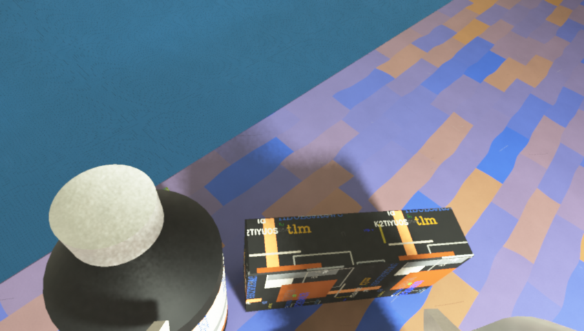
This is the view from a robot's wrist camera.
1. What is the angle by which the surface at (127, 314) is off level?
54°
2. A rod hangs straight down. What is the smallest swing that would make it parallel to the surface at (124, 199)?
90°
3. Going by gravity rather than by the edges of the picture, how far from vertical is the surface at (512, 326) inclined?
27°
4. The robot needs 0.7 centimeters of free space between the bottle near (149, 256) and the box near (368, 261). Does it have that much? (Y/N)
Y
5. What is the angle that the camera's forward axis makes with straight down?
38°
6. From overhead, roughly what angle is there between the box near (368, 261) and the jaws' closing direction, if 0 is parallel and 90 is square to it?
6°
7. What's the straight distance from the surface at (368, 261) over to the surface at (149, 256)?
11.4 centimeters
